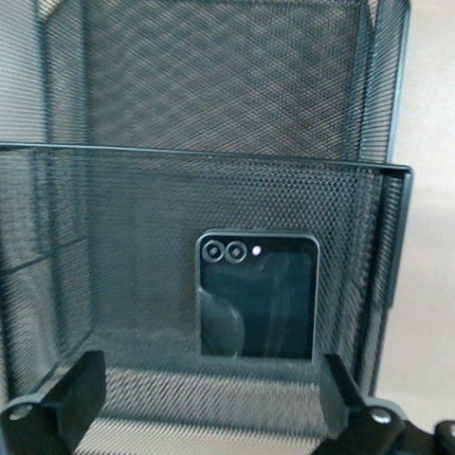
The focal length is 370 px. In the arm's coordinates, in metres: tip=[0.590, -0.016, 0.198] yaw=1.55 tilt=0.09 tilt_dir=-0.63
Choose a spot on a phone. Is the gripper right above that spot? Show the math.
Phone: at (255, 277)
Going straight down, the gripper lands at: (226, 310)
Error right in the image ≈ 0.018 m
Error up in the image ≈ 0.021 m
Image right, in the arm's axes = (cos(yaw), sin(yaw)) = (cos(1.55), sin(1.55)) = (0.021, 1.000)
Image up, in the arm's axes = (-sin(yaw), cos(yaw)) = (-1.000, 0.021)
Move = error right · image right + error up · image up = 0.018 · (0.021, 1.000) + 0.021 · (-1.000, 0.021) = (-0.021, 0.018) m
Goal = tip + move = (0.590, -0.016) + (-0.021, 0.018) = (0.569, 0.002) m
Length of the move = √((-0.021)² + 0.018²) = 0.028 m
Lined up (within 0.02 m)? 0.028 ≥ 0.02, so no
